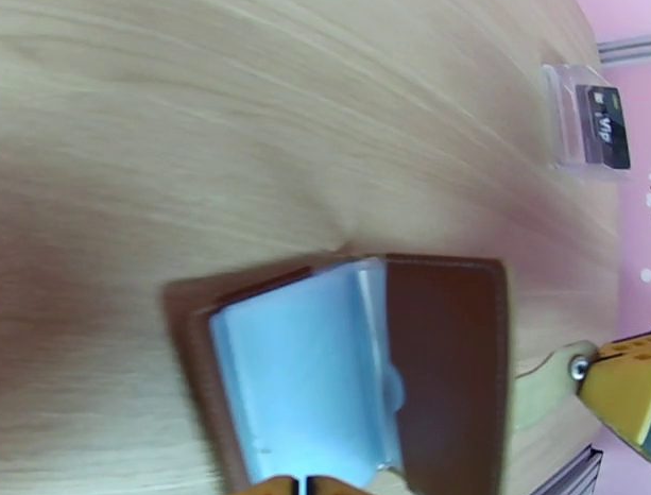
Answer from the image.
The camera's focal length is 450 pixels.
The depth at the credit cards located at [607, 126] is 36.8 centimetres.
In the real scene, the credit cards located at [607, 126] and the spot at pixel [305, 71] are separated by 35.6 centimetres, point to point.
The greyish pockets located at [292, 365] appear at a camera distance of 15.6 centimetres.
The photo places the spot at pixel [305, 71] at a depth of 17.6 centimetres.
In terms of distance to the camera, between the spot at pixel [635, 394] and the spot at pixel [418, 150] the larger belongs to the spot at pixel [418, 150].
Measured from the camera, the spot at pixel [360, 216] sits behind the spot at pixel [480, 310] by 6.5 centimetres.
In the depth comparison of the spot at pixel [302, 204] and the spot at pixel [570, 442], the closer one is the spot at pixel [302, 204].
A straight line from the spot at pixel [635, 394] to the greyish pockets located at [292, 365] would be 13.8 centimetres long.
